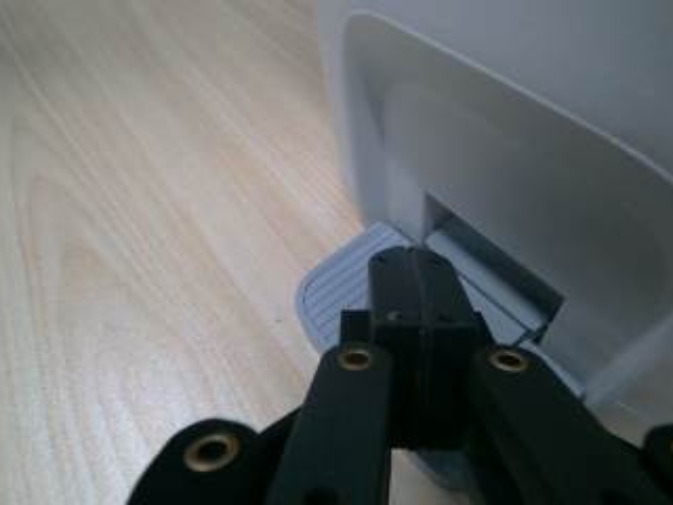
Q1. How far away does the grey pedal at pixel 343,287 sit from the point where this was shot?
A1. 105 mm.

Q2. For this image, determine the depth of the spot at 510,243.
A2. 77 mm.

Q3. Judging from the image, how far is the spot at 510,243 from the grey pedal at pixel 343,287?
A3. 40 mm.

